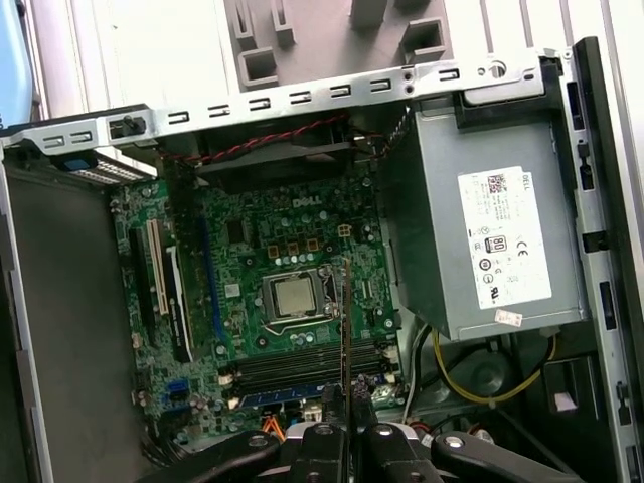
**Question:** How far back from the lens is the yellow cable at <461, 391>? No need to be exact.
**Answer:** 33 cm.

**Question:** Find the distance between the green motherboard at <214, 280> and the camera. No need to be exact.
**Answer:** 37 cm.

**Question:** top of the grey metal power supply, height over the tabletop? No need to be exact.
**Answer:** 15 cm.

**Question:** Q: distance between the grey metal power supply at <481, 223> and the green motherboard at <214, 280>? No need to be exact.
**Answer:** 24 cm.

